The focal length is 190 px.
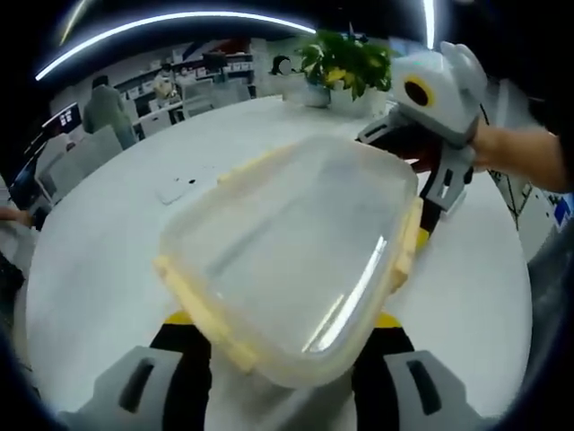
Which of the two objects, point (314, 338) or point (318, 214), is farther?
point (318, 214)

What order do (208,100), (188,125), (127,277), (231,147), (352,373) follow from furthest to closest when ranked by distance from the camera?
(208,100)
(188,125)
(231,147)
(127,277)
(352,373)

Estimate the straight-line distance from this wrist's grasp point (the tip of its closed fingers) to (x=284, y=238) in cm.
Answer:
4.3

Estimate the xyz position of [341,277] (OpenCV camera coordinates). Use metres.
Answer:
(0.038, 0.037, 0.119)

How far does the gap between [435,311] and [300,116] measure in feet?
1.885

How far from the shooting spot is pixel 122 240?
0.174 m

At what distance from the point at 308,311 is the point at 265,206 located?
9.2 cm

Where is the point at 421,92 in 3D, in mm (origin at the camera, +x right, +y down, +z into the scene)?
(103, -97, 88)

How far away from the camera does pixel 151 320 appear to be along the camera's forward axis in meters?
0.111

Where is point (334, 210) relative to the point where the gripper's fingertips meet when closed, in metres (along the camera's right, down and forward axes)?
(0.047, -0.061, 0.038)

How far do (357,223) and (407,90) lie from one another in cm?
12.4

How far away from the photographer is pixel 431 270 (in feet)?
0.443

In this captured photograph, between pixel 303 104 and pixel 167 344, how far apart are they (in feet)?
2.724

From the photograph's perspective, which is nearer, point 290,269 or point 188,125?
point 290,269

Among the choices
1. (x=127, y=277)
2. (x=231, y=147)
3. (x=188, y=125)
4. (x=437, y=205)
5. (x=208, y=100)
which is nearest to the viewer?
(x=437, y=205)

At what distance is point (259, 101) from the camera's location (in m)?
0.802

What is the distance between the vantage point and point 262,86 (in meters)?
3.927

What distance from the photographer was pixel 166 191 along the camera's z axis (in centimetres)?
24.1

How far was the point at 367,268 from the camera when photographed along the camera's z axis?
0.123m

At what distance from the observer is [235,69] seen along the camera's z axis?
13.109 ft

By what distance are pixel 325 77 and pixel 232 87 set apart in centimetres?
257.8

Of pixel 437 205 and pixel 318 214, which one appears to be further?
pixel 318 214

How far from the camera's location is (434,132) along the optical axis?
0.116m

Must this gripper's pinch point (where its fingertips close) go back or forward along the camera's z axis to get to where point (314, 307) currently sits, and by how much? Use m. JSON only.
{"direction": "back", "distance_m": 0.020}

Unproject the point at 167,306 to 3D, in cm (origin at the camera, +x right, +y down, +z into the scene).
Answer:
(-9.6, 6.8, 12.2)

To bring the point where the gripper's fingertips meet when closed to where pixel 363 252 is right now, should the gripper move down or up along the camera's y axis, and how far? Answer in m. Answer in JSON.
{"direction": "up", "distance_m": 0.028}

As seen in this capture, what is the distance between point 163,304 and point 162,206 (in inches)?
5.74
